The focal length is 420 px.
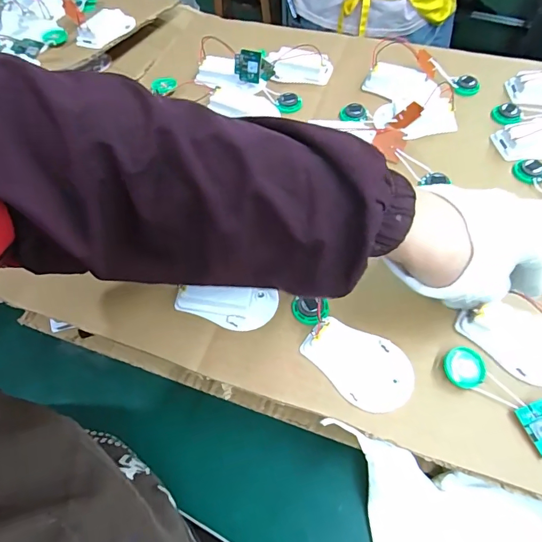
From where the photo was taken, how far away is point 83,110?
184 millimetres

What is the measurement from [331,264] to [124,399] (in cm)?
25.2

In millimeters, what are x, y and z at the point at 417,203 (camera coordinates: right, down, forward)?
(76, -35, 219)

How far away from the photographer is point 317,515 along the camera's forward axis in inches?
12.68

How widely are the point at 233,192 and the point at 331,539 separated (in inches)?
10.56

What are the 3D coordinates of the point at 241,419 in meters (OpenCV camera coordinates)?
(-0.025, 0.127, 0.361)

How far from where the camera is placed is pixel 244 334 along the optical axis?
32.6cm

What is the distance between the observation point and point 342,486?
1.084ft

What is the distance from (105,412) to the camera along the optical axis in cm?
37.0

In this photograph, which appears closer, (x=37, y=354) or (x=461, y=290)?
(x=461, y=290)

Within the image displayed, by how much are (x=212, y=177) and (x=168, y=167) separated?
0.021 m

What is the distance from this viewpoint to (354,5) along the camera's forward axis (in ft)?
2.989

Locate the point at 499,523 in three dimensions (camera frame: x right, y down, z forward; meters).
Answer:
(0.164, 0.181, 0.301)

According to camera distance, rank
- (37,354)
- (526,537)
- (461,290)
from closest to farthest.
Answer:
(461,290) → (526,537) → (37,354)

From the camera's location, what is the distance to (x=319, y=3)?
95.6 cm

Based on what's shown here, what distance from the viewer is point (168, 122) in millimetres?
192

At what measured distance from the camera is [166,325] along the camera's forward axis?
334mm

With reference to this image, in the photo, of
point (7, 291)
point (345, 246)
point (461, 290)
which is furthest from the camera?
point (7, 291)

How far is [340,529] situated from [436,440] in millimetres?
106

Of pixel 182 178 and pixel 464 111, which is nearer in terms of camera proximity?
pixel 182 178

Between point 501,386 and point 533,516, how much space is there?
10.0cm

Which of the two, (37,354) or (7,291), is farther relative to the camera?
(37,354)

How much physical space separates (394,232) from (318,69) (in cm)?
32.4
